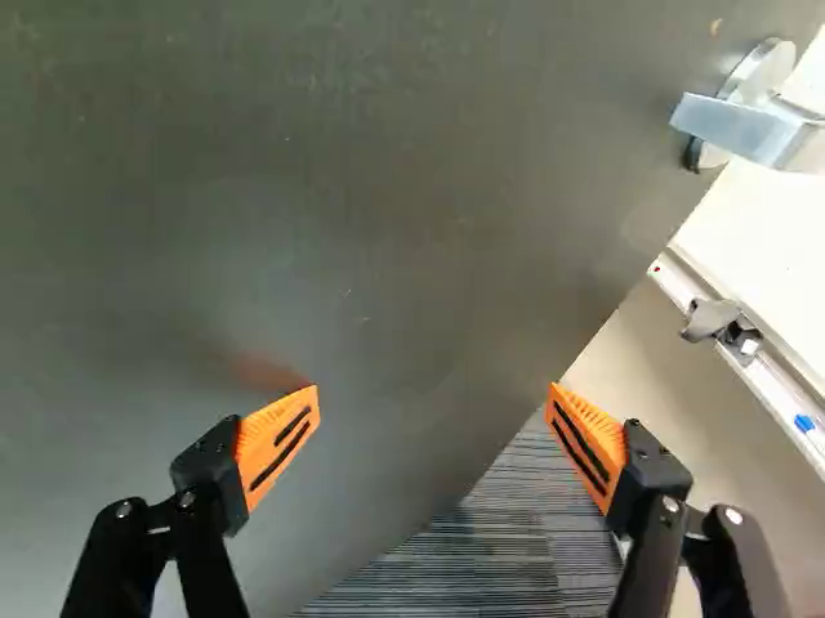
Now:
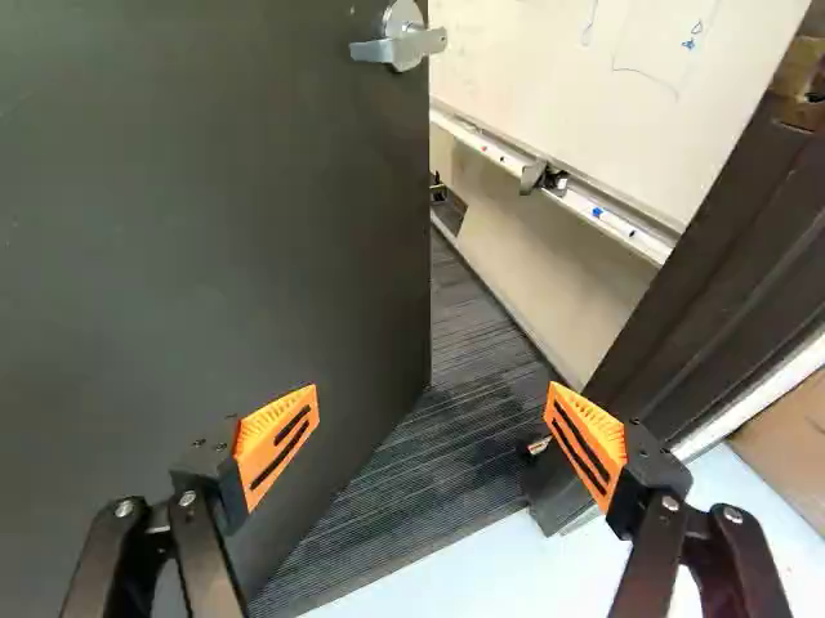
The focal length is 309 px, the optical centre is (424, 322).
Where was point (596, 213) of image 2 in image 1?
[801, 422]
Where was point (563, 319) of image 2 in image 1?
hidden
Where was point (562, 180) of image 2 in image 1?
[751, 343]
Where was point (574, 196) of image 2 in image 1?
[766, 376]
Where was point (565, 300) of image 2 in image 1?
hidden
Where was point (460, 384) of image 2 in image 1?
[487, 510]
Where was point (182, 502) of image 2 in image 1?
on the gripper
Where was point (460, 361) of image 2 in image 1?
[498, 474]
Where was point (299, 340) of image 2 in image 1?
[307, 502]
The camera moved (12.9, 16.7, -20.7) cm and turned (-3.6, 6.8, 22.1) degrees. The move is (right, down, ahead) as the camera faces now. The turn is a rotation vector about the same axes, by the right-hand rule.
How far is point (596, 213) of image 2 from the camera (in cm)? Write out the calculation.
In image 1: (801, 422)
Lens distortion: too large to triangulate
Estimated depth ≈ 73.5 cm
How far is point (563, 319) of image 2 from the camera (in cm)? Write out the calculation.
In image 1: hidden, so can't triangulate
Estimated depth ≈ 113.7 cm
